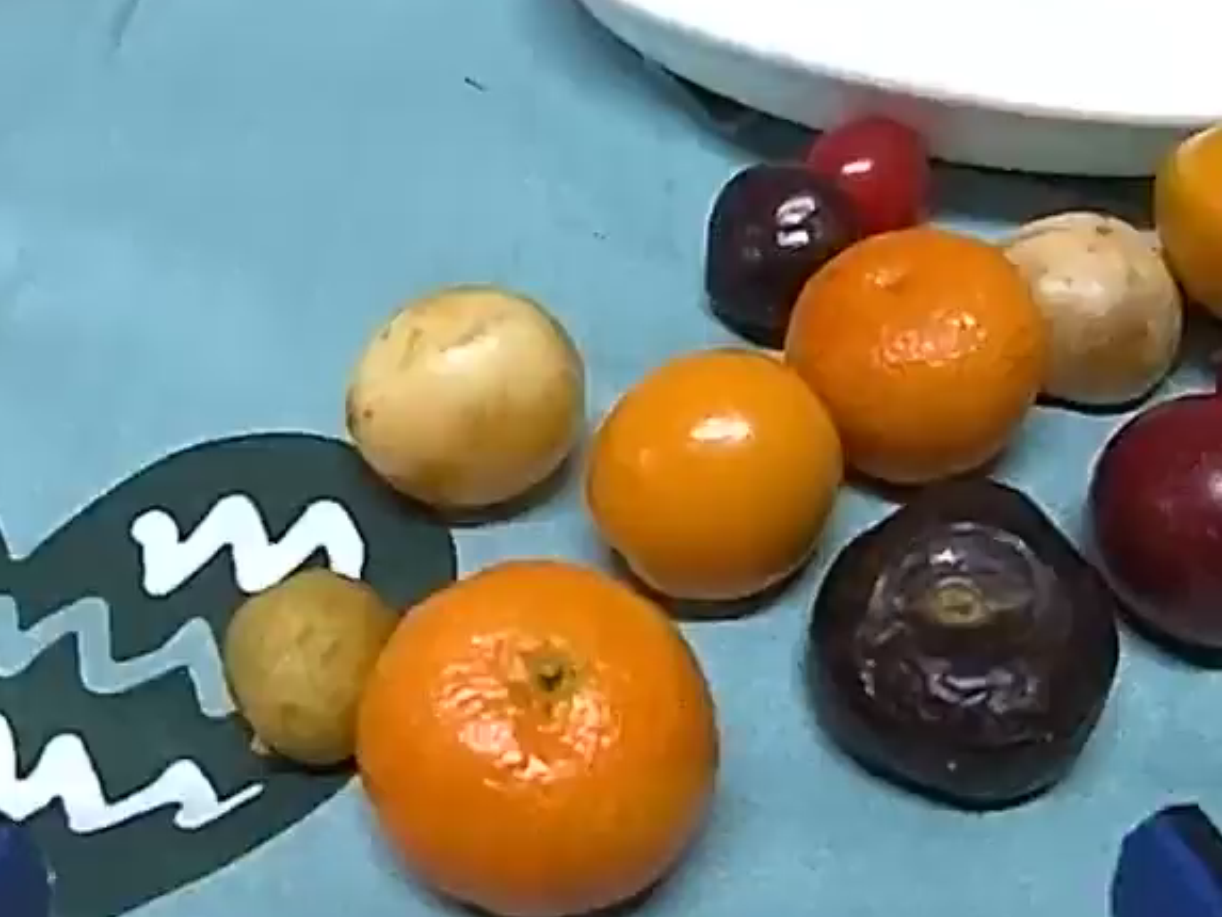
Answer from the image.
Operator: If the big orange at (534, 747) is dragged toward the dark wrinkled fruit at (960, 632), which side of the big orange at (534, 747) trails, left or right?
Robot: left
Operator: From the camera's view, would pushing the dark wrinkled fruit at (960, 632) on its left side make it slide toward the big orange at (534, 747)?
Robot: no
